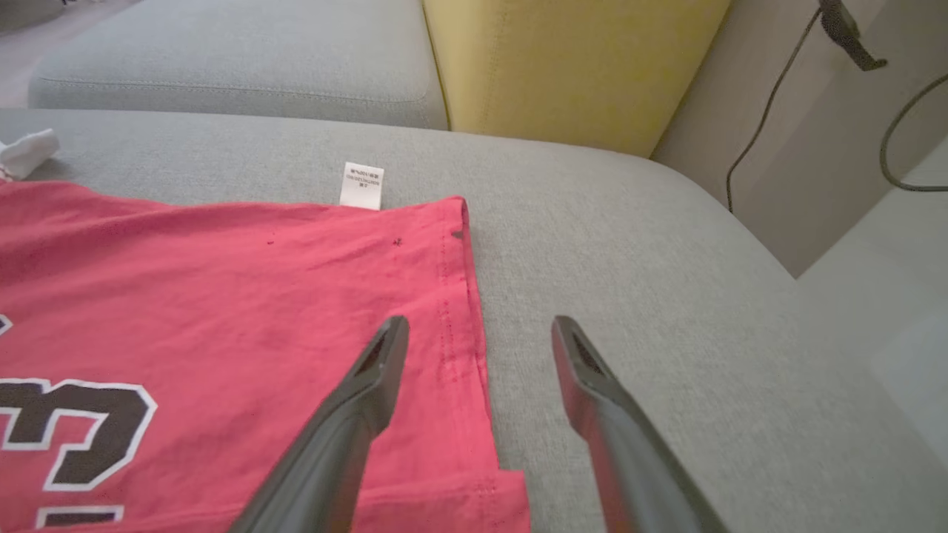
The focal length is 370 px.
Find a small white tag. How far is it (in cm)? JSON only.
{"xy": [360, 195], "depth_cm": 25.8}
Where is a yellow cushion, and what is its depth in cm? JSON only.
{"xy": [567, 71], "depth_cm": 45.3}
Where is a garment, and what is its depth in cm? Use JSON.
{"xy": [195, 315], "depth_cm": 17.7}
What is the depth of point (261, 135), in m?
0.311
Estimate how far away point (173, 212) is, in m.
0.203
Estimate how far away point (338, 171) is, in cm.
28.6
